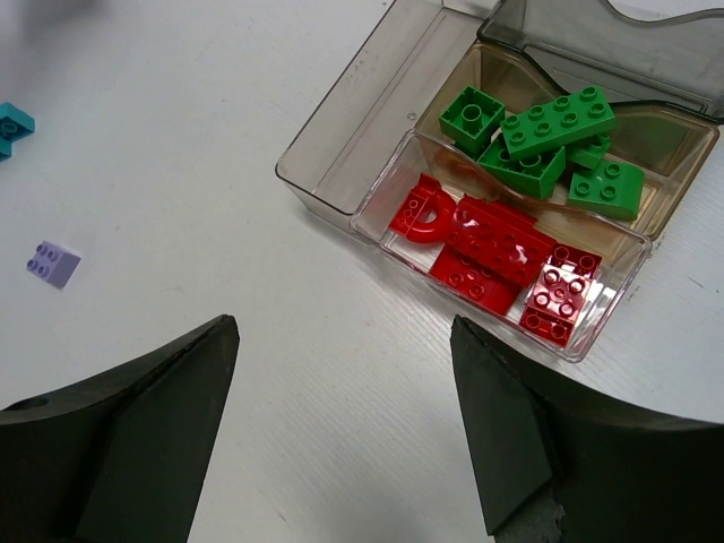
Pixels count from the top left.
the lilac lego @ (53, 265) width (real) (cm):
3.6
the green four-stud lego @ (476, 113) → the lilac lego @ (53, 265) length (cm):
39.2
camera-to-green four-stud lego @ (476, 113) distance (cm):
30.4
